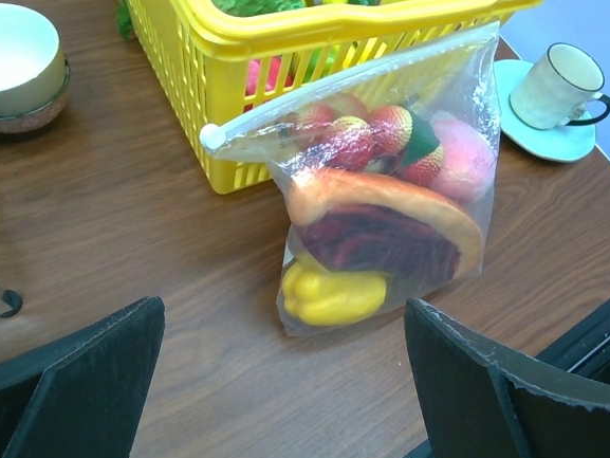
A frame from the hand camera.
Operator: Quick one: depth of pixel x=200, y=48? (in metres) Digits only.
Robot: 0.237
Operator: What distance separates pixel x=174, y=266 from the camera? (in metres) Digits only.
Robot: 0.401
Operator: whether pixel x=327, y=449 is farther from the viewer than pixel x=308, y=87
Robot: yes
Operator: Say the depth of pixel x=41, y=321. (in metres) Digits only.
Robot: 0.351
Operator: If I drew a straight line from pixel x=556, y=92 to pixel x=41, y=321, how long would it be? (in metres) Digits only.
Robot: 0.663
